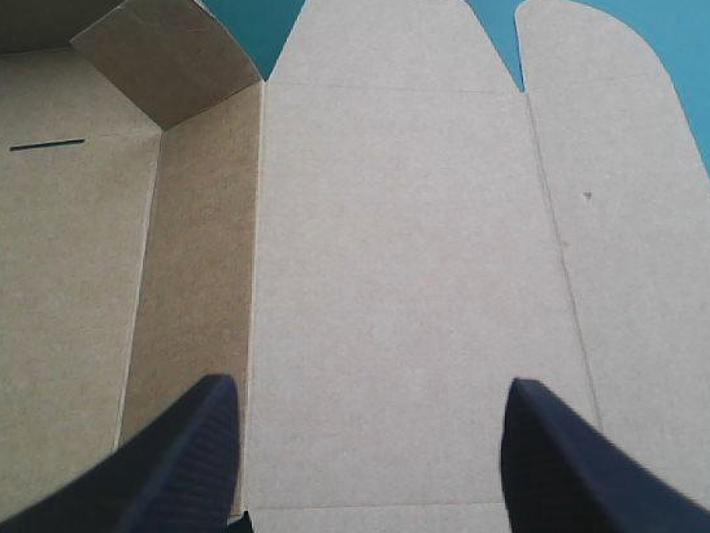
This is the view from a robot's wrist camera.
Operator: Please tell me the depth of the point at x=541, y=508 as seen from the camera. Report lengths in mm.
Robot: Depth: 100 millimetres.
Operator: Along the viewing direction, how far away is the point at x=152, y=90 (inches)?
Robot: 17.8 inches, roughly.
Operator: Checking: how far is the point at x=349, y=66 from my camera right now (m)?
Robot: I'd say 0.450 metres.
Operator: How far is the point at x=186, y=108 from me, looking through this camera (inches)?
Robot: Depth: 18.2 inches.
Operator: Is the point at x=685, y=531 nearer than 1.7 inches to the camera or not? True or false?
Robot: false
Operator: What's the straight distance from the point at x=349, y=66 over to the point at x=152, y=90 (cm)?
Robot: The distance is about 13.9 centimetres.
